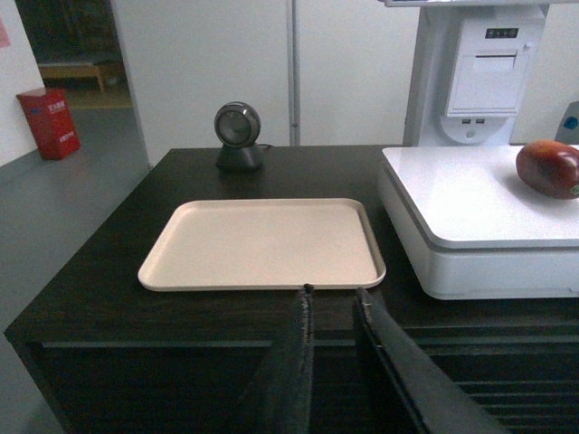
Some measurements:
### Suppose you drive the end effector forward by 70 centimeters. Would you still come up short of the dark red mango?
nope

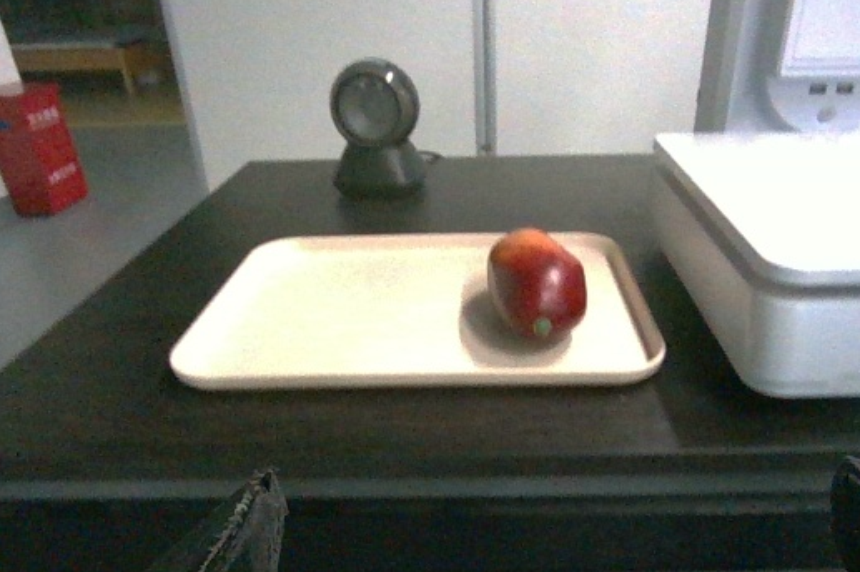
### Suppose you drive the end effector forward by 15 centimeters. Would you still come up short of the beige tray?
yep

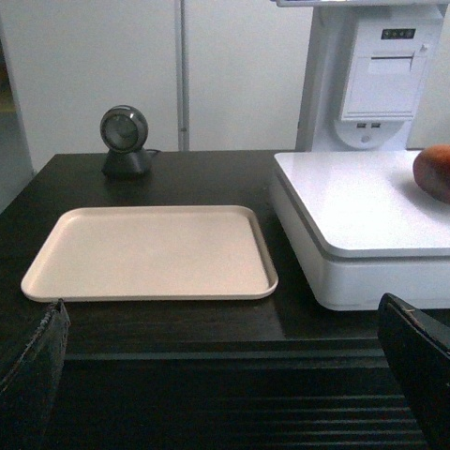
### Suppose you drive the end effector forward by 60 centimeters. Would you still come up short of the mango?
nope

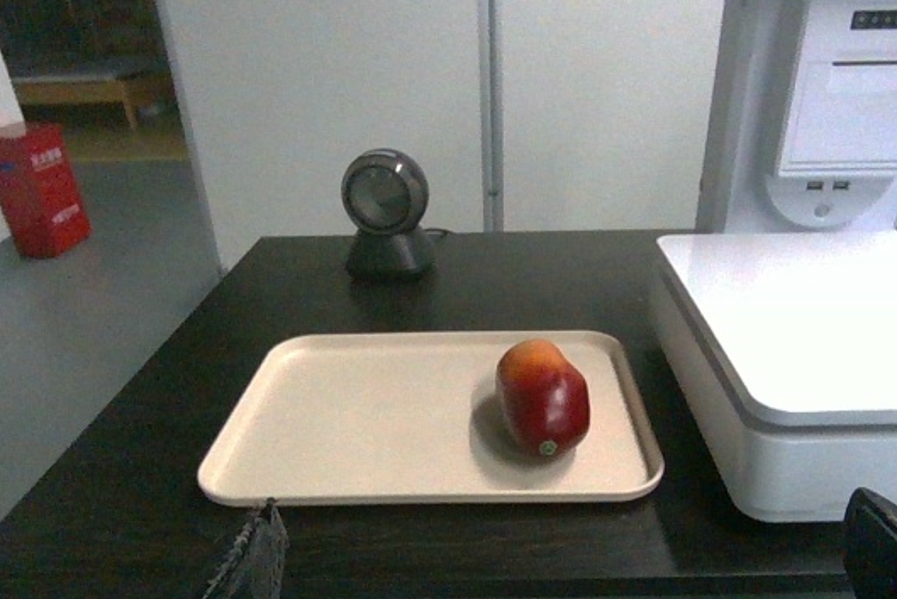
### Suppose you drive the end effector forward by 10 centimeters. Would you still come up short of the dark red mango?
yep

